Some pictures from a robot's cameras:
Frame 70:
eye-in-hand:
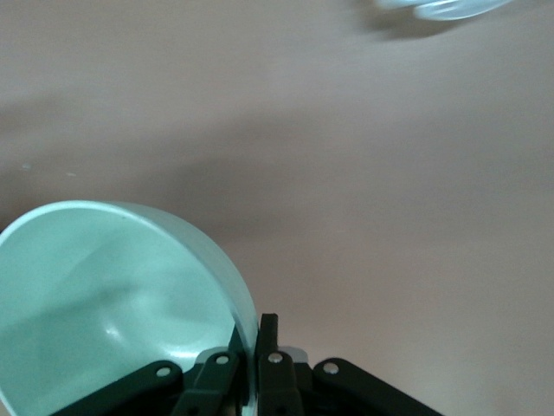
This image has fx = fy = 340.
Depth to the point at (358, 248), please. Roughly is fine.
15 inches
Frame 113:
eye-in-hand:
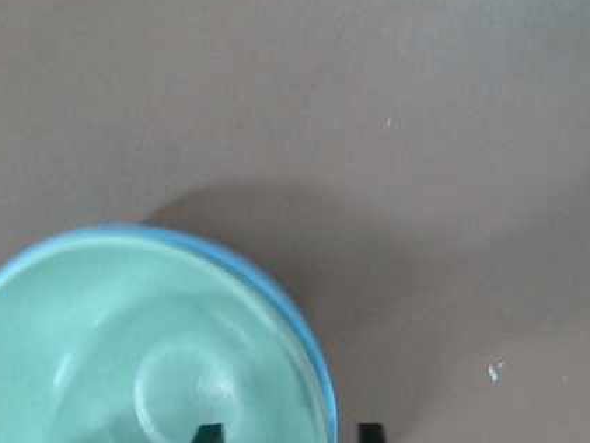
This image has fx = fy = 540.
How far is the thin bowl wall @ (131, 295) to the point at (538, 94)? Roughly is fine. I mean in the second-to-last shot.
15 inches
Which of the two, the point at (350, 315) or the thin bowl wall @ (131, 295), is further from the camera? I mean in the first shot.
the point at (350, 315)
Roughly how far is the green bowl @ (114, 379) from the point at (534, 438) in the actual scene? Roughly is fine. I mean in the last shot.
7 inches
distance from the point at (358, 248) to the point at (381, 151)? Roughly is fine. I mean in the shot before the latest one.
5 inches
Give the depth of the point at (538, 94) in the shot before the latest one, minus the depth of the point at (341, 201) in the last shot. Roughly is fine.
4 inches
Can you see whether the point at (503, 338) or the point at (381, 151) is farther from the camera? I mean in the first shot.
the point at (503, 338)
